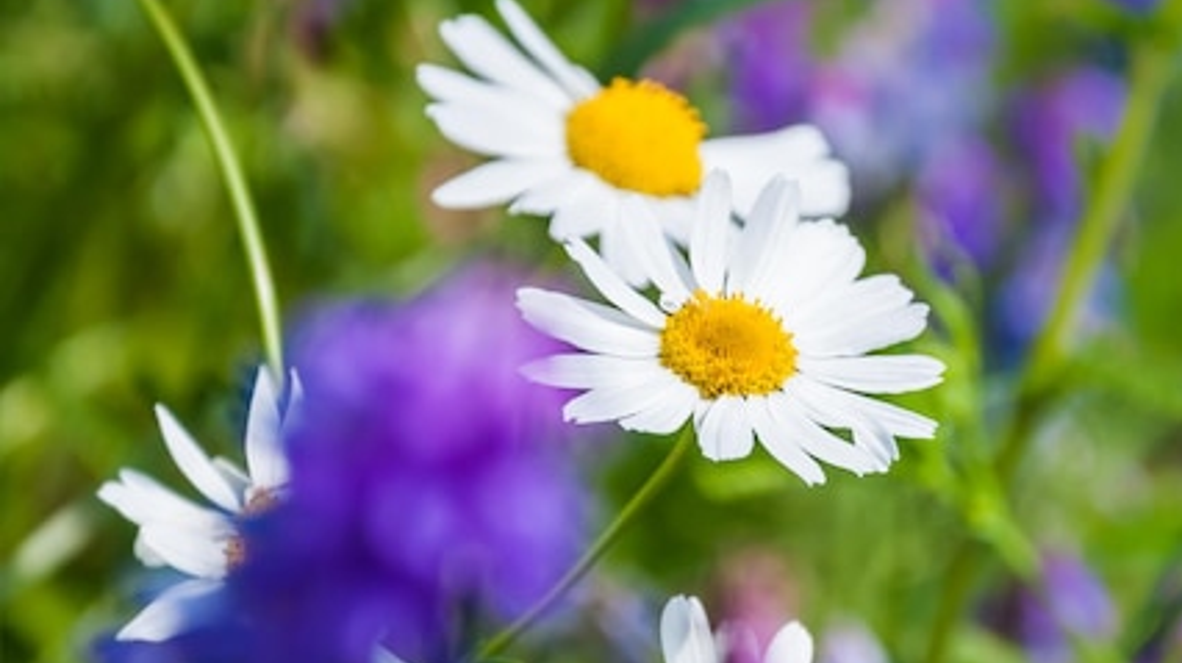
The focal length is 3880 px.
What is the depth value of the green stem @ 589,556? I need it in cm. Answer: 33 cm.
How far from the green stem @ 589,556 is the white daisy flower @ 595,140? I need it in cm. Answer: 5 cm.
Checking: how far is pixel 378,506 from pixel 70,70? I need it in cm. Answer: 21 cm.
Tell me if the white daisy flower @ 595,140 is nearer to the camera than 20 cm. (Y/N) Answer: N.
